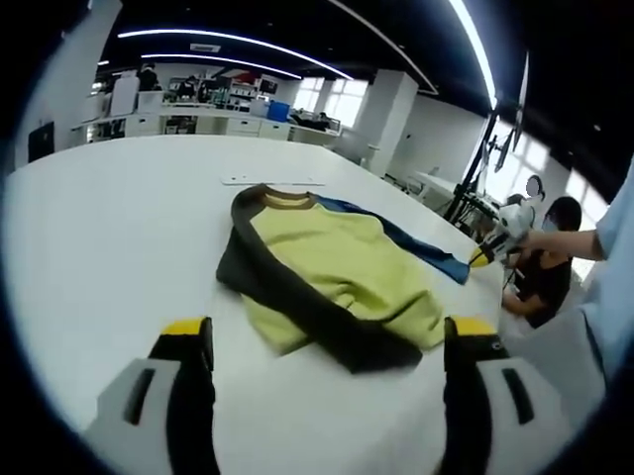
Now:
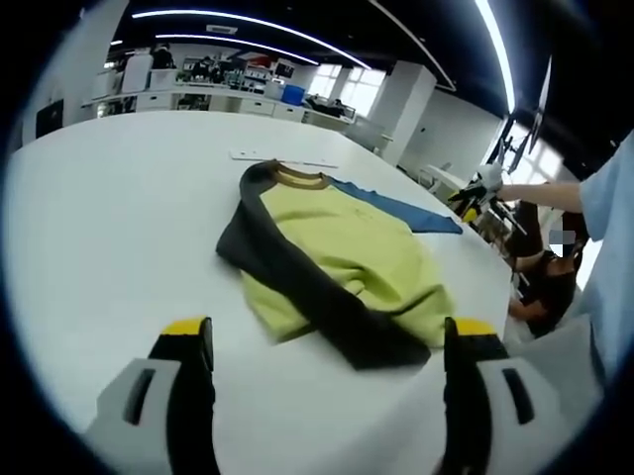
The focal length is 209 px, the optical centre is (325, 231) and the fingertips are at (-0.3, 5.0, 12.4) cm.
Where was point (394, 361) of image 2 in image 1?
[388, 364]
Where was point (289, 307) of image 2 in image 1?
[288, 323]
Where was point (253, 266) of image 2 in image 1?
[251, 289]
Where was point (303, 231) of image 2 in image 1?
[293, 251]
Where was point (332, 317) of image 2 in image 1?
[326, 328]
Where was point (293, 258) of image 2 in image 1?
[286, 279]
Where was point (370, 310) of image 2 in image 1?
[361, 320]
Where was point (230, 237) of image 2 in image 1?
[227, 263]
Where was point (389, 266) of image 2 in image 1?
[376, 277]
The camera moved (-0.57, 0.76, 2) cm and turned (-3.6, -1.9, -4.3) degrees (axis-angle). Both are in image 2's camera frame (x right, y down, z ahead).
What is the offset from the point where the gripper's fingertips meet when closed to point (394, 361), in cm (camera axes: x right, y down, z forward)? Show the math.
In image 1: (388, 364)
Lens distortion: too large to triangulate
Estimated depth ~ 16.5 cm
Right of the camera ~ 6.6 cm
Down from the camera ~ 12.5 cm
From the fingertips = (right, down, depth) - fingertips = (6.6, 12.5, 16.5) - (-0.3, 5.0, 12.4) = (6.9, 7.5, 4.1) cm
Would the fingertips close on that exact spot? no
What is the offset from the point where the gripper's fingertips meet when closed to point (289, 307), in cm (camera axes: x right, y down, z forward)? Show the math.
In image 1: (288, 323)
Lens distortion: small
Corrected for the turn = (288, 323) rotated by (3.6, 1.9, 4.3) degrees = (290, 305)
Shift in y = 305 - 307 = -2 px, too small to triangulate
Estimated depth ~ 16.5 cm
Right of the camera ~ -3.0 cm
Down from the camera ~ 6.3 cm
From the fingertips = (right, down, depth) - fingertips = (-3.0, 6.3, 16.5) - (-0.3, 5.0, 12.4) = (-2.7, 1.3, 4.1) cm
Would the fingertips close on that exact spot? no
